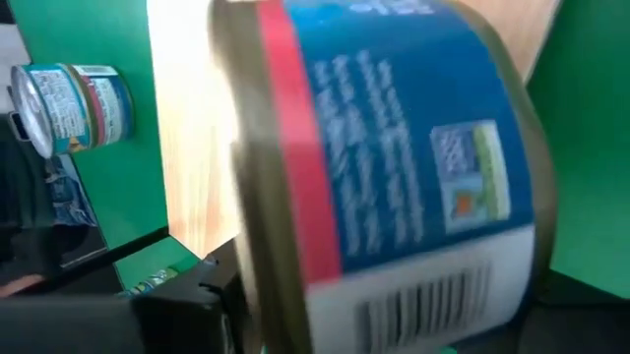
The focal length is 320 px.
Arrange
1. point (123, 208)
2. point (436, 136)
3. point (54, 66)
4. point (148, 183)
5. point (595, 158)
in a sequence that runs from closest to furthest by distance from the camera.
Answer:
point (436, 136), point (595, 158), point (54, 66), point (148, 183), point (123, 208)

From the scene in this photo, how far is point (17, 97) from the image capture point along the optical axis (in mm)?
299

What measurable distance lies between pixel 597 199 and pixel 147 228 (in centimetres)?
40.8

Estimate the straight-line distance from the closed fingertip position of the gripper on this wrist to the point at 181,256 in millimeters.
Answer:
289

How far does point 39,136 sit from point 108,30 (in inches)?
4.69

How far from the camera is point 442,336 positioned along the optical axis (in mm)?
65

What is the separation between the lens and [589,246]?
12.6 cm

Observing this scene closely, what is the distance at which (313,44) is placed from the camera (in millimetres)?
60

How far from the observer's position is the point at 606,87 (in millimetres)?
111

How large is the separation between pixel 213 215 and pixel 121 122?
18.9cm

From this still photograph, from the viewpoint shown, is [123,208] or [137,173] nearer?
[137,173]

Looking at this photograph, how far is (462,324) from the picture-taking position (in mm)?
64

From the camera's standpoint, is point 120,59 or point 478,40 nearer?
point 478,40

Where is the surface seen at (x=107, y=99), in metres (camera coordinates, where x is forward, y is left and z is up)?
(0.302, 0.195, 0.072)

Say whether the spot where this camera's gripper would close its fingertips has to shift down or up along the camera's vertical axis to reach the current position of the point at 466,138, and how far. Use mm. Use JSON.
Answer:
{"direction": "up", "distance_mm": 26}

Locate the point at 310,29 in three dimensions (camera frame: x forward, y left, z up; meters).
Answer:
(0.062, 0.001, 0.028)

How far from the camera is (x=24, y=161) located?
2.571 feet

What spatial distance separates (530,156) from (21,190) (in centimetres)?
105.0

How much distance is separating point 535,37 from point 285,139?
0.075 meters

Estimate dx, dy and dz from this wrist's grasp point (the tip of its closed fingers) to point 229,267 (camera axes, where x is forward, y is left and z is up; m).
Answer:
(-0.040, 0.029, -0.001)

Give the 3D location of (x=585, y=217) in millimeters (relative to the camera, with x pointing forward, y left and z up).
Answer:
(125, -107, -16)

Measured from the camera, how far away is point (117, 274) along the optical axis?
1.647 feet

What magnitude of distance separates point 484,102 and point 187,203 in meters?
0.198

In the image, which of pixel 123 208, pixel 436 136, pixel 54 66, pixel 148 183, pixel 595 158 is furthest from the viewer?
pixel 123 208

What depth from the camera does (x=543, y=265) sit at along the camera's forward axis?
0.204ft

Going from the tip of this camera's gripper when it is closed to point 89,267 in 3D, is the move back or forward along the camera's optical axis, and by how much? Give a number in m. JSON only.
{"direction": "forward", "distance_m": 0.098}

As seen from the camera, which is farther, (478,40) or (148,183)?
(148,183)
